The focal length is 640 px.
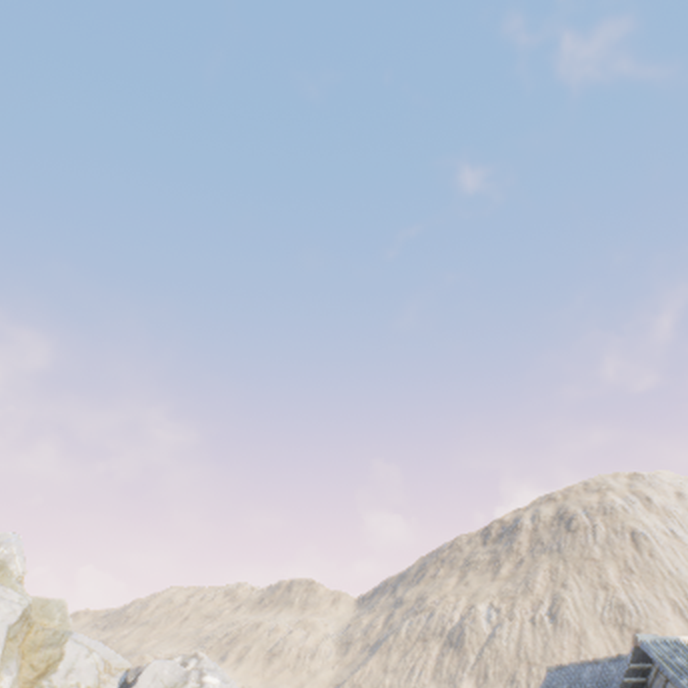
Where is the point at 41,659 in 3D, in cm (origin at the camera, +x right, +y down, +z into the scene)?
(-1234, 1295, 2459)

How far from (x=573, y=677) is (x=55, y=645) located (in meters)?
20.8

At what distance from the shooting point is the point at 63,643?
25594 mm

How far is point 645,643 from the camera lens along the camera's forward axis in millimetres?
16512

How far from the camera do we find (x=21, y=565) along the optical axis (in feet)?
87.8

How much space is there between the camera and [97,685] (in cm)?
2492

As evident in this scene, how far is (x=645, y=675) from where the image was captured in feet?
55.3

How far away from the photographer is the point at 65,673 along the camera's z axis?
24040 mm

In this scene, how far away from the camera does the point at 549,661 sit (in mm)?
71659

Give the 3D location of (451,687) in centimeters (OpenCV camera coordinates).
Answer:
(1333, 4294, 7390)

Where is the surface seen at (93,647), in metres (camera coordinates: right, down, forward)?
(-10.97, 13.38, 26.44)

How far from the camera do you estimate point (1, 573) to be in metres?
26.1

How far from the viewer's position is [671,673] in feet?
50.7
